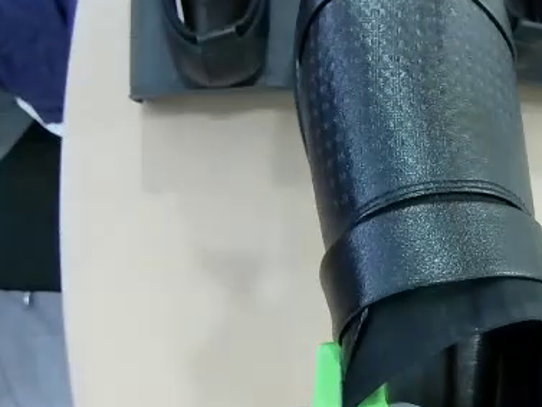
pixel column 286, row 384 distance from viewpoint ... 0.410 m
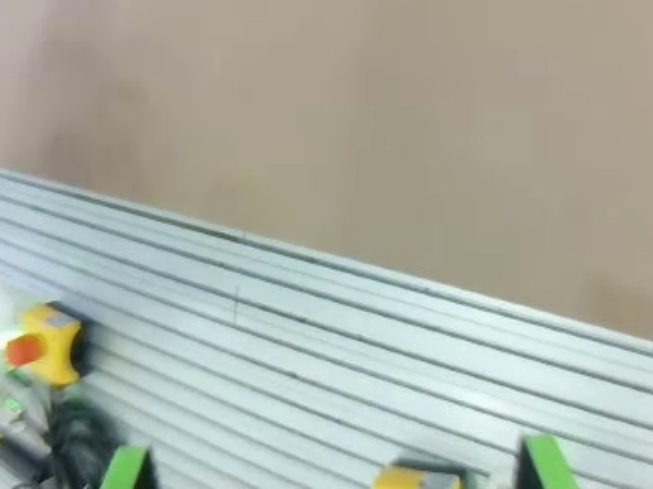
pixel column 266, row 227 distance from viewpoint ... 0.478 m
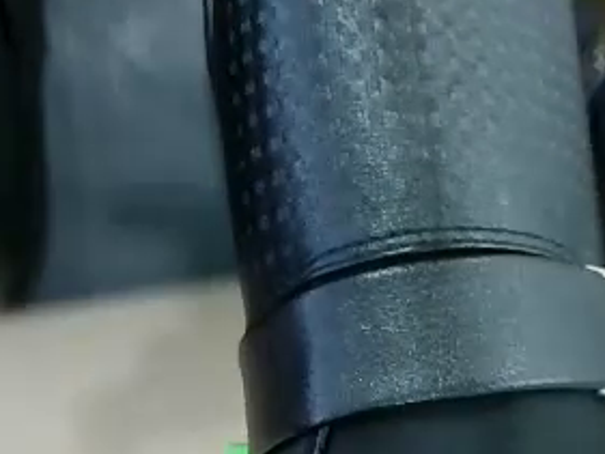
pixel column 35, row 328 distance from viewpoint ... 0.346 m
